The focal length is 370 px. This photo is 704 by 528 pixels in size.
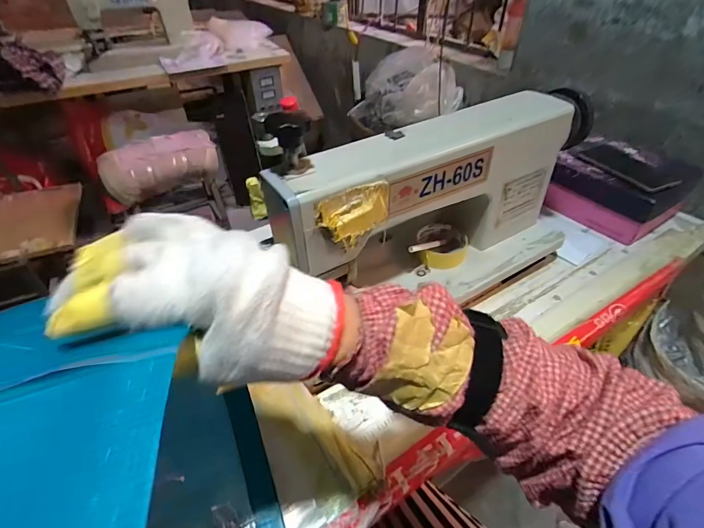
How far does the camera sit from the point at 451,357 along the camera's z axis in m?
0.222

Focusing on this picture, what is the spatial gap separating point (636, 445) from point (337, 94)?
2.376 meters

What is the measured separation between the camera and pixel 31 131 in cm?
176.7

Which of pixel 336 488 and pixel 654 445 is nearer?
pixel 654 445

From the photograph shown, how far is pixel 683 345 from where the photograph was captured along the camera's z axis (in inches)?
35.52

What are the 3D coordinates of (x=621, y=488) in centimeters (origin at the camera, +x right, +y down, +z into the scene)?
(14.9, 12.4, 20.6)

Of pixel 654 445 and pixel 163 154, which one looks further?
pixel 163 154

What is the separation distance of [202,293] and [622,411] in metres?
0.248

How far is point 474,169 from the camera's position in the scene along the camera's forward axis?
490 mm

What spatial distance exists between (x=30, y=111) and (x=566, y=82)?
7.374 ft

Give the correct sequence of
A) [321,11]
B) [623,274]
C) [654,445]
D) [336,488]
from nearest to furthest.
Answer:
[654,445], [336,488], [623,274], [321,11]

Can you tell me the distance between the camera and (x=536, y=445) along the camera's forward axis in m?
0.230

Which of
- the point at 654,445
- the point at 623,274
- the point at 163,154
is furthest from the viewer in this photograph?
the point at 163,154

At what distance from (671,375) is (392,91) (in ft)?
3.920

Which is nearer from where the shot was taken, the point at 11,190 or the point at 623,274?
the point at 623,274

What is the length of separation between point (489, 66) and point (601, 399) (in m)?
1.533

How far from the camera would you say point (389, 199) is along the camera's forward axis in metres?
0.435

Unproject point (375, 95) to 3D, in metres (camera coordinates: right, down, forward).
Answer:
(0.092, -0.670, 1.476)

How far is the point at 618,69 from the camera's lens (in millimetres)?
1035

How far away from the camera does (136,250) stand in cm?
18.5

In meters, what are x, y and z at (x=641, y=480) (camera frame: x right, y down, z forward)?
(0.155, 0.116, 0.199)

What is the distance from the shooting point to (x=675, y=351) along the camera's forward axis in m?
0.843

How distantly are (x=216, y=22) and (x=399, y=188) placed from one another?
2.149 metres
